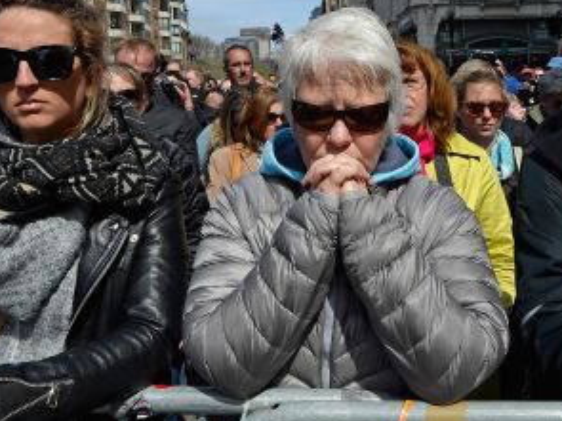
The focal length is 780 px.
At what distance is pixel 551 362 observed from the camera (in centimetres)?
183

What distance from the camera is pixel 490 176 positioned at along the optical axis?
10.8 ft

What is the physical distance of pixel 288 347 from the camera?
178cm

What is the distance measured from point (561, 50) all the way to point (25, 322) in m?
16.9

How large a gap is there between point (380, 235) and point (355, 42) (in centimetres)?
61

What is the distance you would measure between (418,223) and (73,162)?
876 millimetres

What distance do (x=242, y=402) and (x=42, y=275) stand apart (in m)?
0.57

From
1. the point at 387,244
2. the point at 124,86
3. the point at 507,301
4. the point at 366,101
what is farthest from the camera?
the point at 124,86

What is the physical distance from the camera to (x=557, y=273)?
189cm

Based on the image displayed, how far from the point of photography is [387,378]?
6.16ft

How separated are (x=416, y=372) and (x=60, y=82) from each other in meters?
1.24

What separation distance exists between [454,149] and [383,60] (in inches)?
58.4

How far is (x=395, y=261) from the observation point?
1690 mm

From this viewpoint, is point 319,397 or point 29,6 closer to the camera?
point 319,397

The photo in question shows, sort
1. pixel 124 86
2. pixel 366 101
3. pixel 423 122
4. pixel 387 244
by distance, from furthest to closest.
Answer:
pixel 124 86 > pixel 423 122 > pixel 366 101 > pixel 387 244

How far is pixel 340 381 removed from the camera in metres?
1.88

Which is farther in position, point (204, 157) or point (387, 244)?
point (204, 157)

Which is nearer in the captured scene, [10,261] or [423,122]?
[10,261]

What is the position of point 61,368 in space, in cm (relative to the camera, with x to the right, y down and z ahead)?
(-48, 35, 184)

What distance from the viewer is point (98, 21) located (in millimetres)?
2403

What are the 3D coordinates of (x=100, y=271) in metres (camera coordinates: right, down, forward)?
(-0.44, 0.15, 2.01)

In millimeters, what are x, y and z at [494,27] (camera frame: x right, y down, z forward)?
(10936, -9352, 38586)

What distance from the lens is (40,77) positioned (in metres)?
2.17
